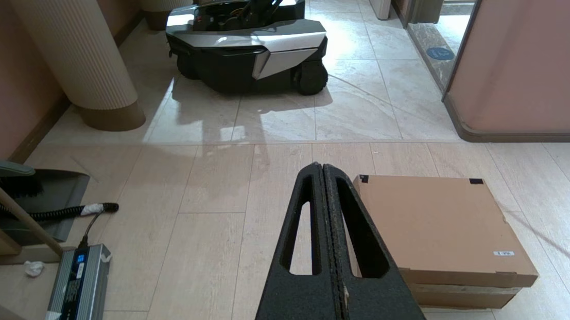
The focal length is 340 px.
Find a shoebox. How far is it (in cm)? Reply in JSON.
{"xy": [463, 261], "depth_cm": 72.6}
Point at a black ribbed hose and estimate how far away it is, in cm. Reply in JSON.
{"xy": [62, 214], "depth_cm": 98.5}
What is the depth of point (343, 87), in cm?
143.6
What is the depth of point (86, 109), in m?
1.241
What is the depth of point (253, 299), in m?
0.827
